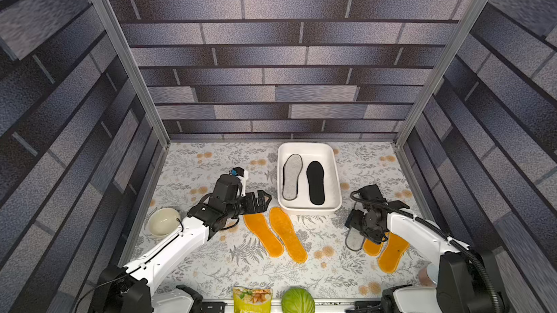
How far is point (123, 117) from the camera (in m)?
0.930
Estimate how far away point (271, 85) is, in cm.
104.8
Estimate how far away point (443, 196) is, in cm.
96.1
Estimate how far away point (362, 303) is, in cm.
76.9
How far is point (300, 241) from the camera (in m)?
0.909
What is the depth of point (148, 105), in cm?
106.9
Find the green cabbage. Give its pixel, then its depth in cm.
(297, 306), 70.4 cm
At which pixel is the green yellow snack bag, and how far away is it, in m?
(252, 306), 0.731 m
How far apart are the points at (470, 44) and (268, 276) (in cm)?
105.0
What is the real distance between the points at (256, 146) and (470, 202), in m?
0.868
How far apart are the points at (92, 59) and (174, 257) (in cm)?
68.5
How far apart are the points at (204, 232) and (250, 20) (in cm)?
71.6
